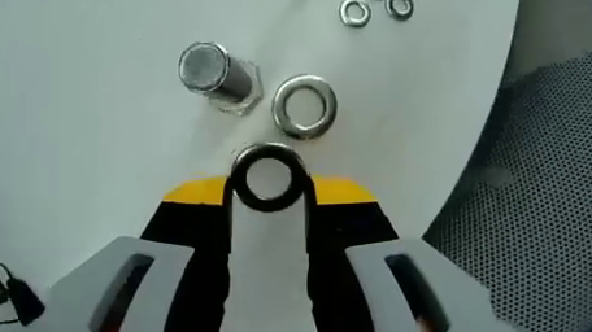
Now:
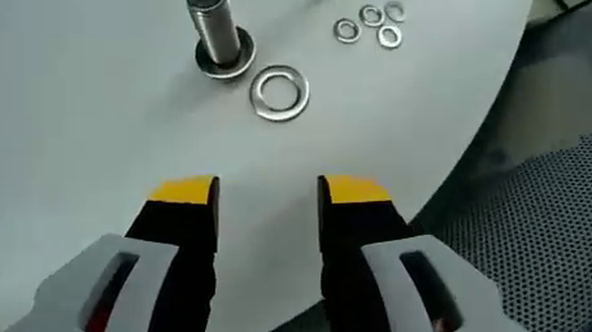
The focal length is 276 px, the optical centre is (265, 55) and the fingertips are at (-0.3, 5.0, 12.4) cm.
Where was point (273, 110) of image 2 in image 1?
[302, 126]
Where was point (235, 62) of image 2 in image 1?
[248, 92]
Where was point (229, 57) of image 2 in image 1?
[242, 91]
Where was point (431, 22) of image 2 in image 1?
out of view
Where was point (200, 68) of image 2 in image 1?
[216, 104]
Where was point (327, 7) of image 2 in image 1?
out of view
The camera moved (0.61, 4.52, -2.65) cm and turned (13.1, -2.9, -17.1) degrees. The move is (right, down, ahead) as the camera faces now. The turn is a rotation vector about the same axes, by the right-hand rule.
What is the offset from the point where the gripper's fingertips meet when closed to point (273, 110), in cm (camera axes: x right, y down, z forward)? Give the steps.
In image 1: (302, 126)
Lens distortion: small
Corrected for the turn = (302, 126) rotated by (-13.1, 2.9, 17.1) degrees = (285, 210)
Disparity in y = 210 − 110 = 100 px
Pixels from centre = 210 − 55 = 155 px
Depth = (focal length × move down − pixels from centre × move ahead) / disparity = (276 × 4.52 − 155 × (-2.65)) / 100 = (1247.52 − (-410.75)) / 100 = 1658.27 / 100 = 16.6 cm
Right of the camera = (x − centre x) × depth / focal length = (273 − 265) × 16.6 / 276 = 0.5 cm
Down from the camera = (y − centre y) × depth / focal length = (110 − 55) × 16.6 / 276 = 3.3 cm
From the fingertips = (right, down, depth) − fingertips = (0.5, 3.3, 16.6) − (-0.3, 5.0, 12.4) = (0.8, -1.7, 4.2) cm
Between the fingers? no
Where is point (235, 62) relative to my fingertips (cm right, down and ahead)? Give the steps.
In image 1: (248, 92)
Lens distortion: small
Corrected for the turn = (248, 92) rotated by (-13.1, 2.9, 17.1) degrees = (241, 153)
Disparity in y = 153 − 62 = 91 px
Pixels from centre = 153 − 55 = 98 px
Depth = (focal length × move down − pixels from centre × move ahead) / disparity = (276 × 4.52 − 98 × (-2.65)) / 91 = (1247.52 − (-259.7)) / 91 = 1507.22 / 91 = 16.6 cm
Right of the camera = (x − centre x) × depth / focal length = (235 − 265) × 16.6 / 276 = -1.8 cm
Down from the camera = (y − centre y) × depth / focal length = (62 − 55) × 16.6 / 276 = 0.4 cm
From the fingertips = (right, down, depth) − fingertips = (-1.8, 0.4, 16.6) − (-0.3, 5.0, 12.4) = (-1.5, -4.6, 4.2) cm
Between the fingers? no
